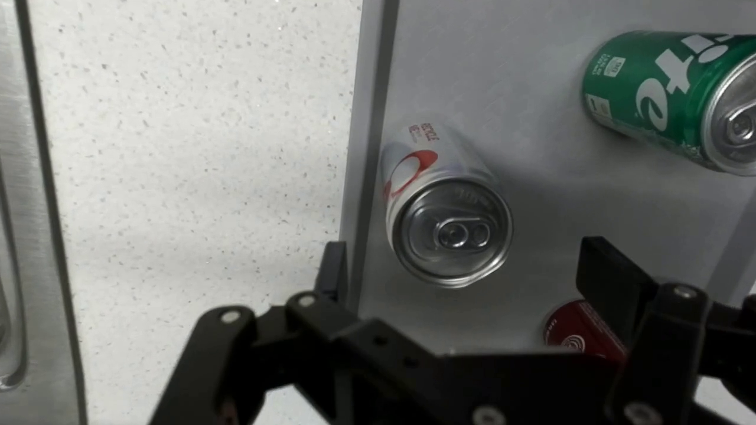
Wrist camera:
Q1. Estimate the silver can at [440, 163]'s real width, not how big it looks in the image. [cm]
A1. 5.1cm

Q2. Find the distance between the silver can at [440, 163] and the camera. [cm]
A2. 18.7cm

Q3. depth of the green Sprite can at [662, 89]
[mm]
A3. 194mm

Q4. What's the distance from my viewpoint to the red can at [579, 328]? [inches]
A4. 12.0in

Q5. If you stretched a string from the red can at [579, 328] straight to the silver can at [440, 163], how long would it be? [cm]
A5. 19.5cm

